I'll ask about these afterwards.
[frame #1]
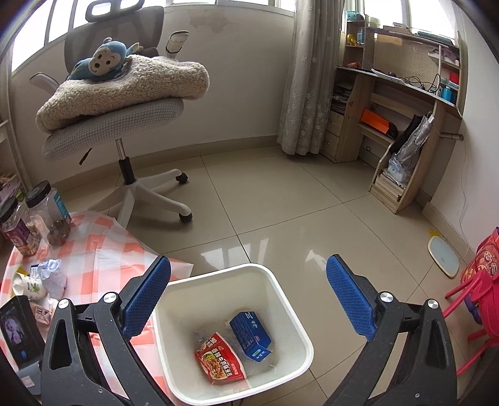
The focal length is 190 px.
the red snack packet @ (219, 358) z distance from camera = 33.5 cm
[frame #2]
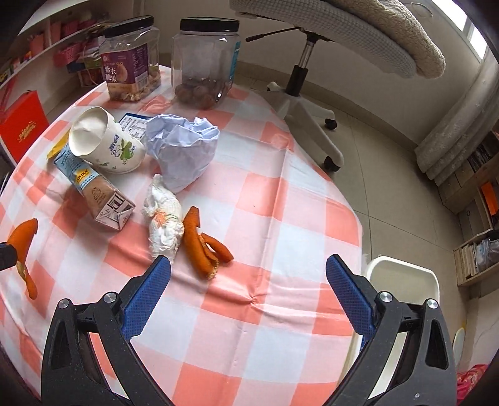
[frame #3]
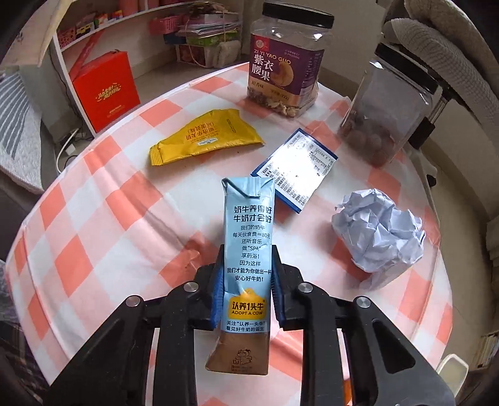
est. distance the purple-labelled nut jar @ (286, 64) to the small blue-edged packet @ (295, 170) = 13.9 cm
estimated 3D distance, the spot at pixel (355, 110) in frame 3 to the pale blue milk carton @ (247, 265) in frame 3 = 23.7 cm
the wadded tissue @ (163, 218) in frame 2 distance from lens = 15.6 cm
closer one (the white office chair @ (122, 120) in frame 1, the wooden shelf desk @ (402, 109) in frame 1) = the white office chair
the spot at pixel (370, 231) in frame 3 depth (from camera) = 14.6 cm
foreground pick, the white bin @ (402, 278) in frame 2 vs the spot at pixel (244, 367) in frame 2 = the spot at pixel (244, 367) in frame 2
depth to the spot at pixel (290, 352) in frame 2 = 13.9 cm
